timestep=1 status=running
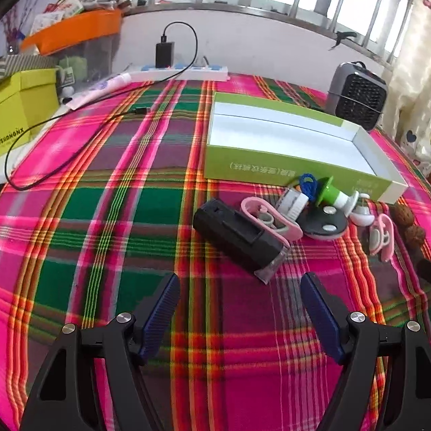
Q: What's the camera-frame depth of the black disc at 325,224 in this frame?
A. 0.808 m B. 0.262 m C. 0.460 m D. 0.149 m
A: D.
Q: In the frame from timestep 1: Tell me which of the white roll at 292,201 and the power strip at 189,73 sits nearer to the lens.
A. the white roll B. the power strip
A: A.
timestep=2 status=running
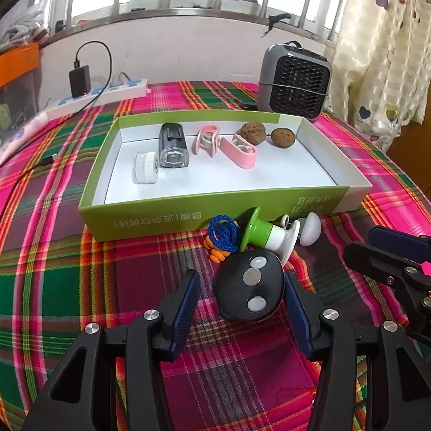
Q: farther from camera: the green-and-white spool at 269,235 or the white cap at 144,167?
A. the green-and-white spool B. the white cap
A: B.
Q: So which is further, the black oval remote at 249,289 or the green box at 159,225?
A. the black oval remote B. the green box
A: B.
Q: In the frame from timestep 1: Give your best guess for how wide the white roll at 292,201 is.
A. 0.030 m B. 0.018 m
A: B.
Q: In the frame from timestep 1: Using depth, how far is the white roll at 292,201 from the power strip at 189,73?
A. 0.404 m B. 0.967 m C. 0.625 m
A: A.
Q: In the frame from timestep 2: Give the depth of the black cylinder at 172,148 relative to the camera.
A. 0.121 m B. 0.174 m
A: B.
